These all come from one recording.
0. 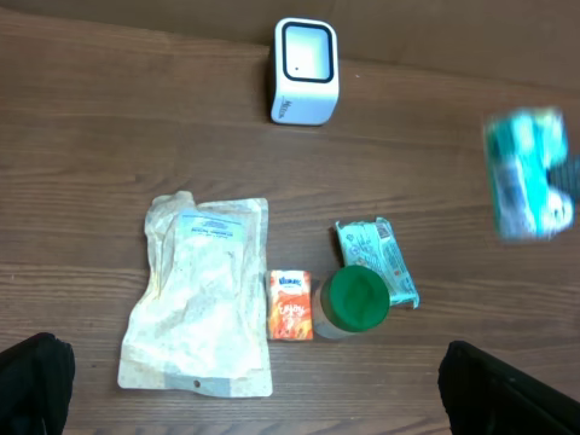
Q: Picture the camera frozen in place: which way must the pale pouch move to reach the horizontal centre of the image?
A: right
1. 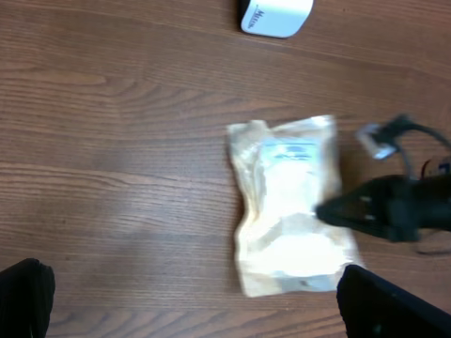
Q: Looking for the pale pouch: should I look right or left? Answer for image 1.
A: right
